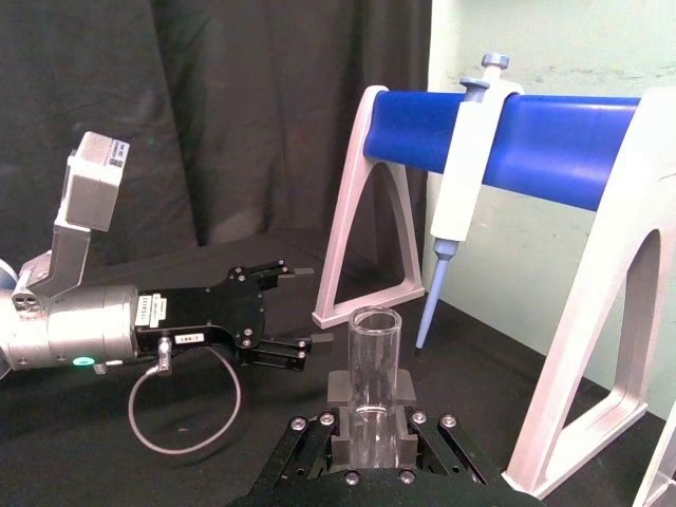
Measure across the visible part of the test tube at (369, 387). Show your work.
True size ≈ 1.5 cm
Endpoints: (352, 387), (395, 387)
Size in pixels = 395 − 352 = 43 px
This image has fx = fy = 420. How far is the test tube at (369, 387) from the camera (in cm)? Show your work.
Depth = focal length × true size ÷ size in pixels = 420 × 1.5 ÷ 43 = 14.7 cm
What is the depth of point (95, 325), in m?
0.292
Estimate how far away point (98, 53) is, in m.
0.571
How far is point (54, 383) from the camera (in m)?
0.419
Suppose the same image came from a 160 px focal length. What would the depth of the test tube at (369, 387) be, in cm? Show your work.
Depth = focal length × true size ÷ size in pixels = 160 × 1.5 ÷ 43 = 5.6 cm
